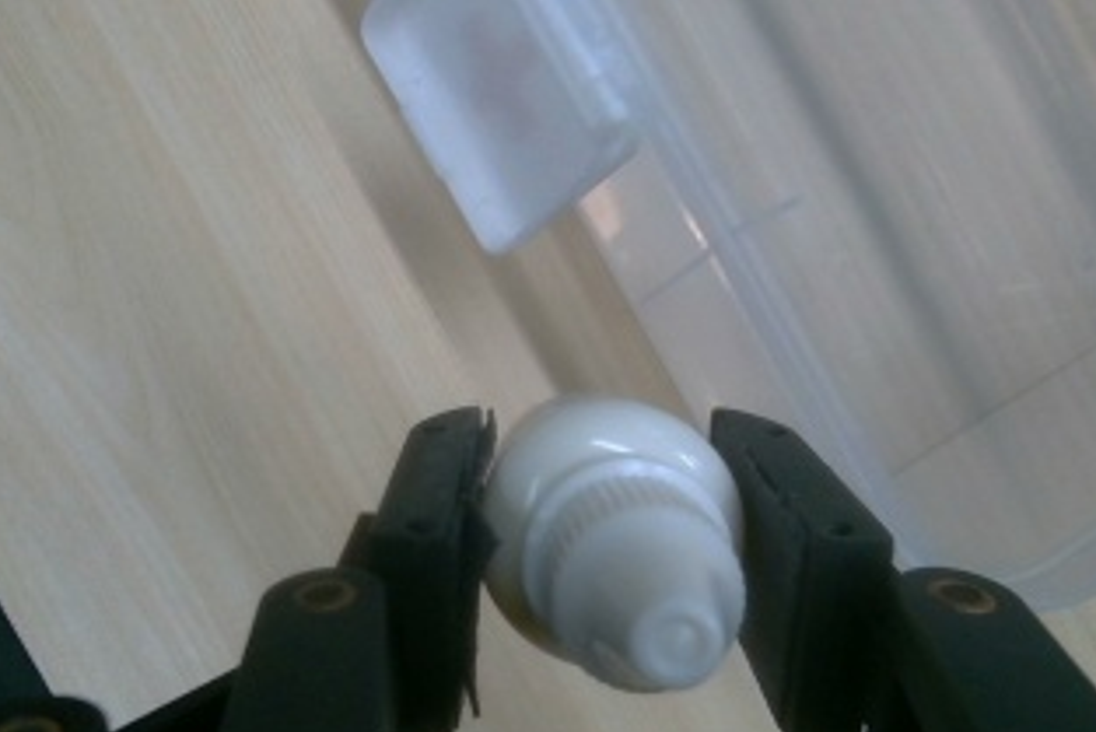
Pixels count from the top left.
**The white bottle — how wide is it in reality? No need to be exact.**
3 centimeters.

